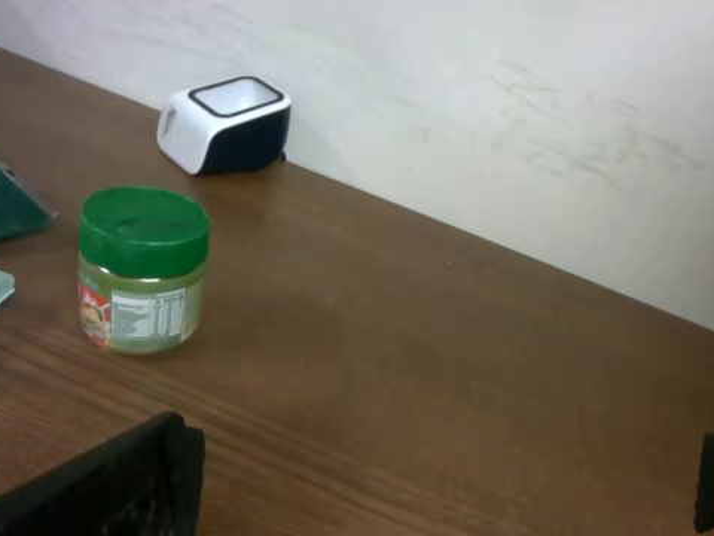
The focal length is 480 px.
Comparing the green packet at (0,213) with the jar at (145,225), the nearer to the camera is the jar.
